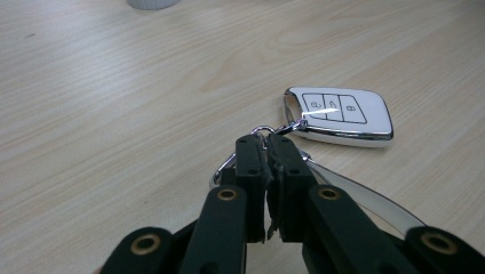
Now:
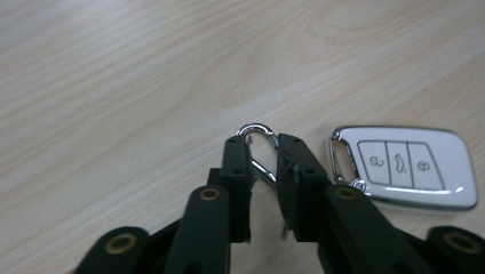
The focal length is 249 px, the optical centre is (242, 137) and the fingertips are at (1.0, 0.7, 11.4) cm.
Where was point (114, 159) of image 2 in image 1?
[119, 125]
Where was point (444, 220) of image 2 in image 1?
[377, 157]
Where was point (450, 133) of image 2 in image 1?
[371, 92]
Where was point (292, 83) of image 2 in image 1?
[255, 75]
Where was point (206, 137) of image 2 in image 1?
[191, 109]
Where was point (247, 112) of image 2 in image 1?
[223, 93]
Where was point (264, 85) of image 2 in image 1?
[235, 77]
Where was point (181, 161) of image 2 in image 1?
[172, 124]
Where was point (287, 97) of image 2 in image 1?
[252, 83]
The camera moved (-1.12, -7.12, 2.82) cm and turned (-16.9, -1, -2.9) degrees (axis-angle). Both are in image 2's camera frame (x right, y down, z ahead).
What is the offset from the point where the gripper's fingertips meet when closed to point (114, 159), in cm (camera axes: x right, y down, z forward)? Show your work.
Same point in image 1: (119, 125)
Lens distortion: small
Corrected for the turn = (119, 125) rotated by (16.9, 1, 2.9) degrees = (119, 42)
Disparity in y = 42 - 159 = -117 px
Pixels from centre = 42 - 137 = -95 px
Depth = (focal length * move down - pixels from centre * move ahead) / disparity = (249 * (-7.12) - (-95) * 2.82) / (-117) = (-1772.88 - (-267.9)) / (-117) = -1504.98 / (-117) = 12.9 cm
Right of the camera = (x - centre x) * depth / focal length = (114 - 242) * 12.9 / 249 = -6.6 cm
Down from the camera = (y - centre y) * depth / focal length = (159 - 137) * 12.9 / 249 = 1.1 cm
Offset = (right, down, depth) - fingertips = (-6.6, 1.1, 12.9) - (1.0, 0.7, 11.4) = (-7.6, 0.4, 1.5) cm
Between the fingers? no
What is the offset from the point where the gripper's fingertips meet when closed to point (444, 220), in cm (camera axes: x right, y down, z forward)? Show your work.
Same point in image 1: (377, 157)
Lens distortion: small
Corrected for the turn = (377, 157) rotated by (16.9, 1, 2.9) degrees = (386, 90)
Disparity in y = 90 - 220 = -130 px
Pixels from centre = 90 - 137 = -47 px
Depth = (focal length * move down - pixels from centre * move ahead) / disparity = (249 * (-7.12) - (-47) * 2.82) / (-130) = (-1772.88 - (-132.54)) / (-130) = -1640.34 / (-130) = 12.6 cm
Right of the camera = (x - centre x) * depth / focal length = (444 - 242) * 12.6 / 249 = 10.2 cm
Down from the camera = (y - centre y) * depth / focal length = (220 - 137) * 12.6 / 249 = 4.2 cm
Offset = (right, down, depth) - fingertips = (10.2, 4.2, 12.6) - (1.0, 0.7, 11.4) = (9.2, 3.5, 1.2) cm
Between the fingers? no
